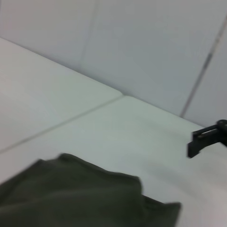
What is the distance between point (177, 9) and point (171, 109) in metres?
0.29

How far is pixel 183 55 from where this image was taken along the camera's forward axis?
846 millimetres

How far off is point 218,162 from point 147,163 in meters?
0.20

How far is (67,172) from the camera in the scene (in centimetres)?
46.6

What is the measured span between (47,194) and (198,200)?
0.872 feet

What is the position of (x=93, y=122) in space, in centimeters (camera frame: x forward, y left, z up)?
(67.3, 4.8, -2.2)

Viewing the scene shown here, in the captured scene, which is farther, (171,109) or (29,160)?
(171,109)

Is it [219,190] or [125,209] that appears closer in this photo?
[125,209]

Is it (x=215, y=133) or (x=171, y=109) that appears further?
(x=171, y=109)

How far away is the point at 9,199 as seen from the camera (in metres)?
0.38

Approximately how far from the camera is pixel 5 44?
1027 mm

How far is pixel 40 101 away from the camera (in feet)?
2.25

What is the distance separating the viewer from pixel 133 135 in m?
0.67

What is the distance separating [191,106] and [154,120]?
0.14 meters

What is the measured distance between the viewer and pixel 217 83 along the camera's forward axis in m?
0.83

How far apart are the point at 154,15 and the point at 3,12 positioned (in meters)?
0.56

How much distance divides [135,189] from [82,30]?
0.65 m

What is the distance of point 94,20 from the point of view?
3.046 feet

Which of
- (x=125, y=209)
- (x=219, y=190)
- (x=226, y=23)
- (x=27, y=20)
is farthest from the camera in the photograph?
(x=27, y=20)

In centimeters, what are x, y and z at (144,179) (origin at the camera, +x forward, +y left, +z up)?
(52.3, -5.6, -11.8)

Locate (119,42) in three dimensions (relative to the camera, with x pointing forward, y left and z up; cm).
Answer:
(91.5, -1.8, 22.5)

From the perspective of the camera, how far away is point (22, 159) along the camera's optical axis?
46.5 centimetres

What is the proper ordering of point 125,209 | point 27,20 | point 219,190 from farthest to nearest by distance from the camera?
point 27,20, point 219,190, point 125,209
